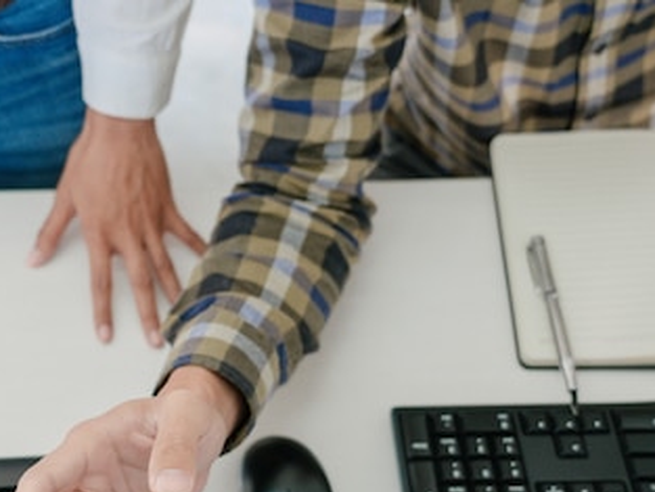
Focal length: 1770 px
Grasp planning: width of the black pen? Answer: Approximately 0.01 metres
Give me the depth of the black pen. Answer: Approximately 1.22 metres
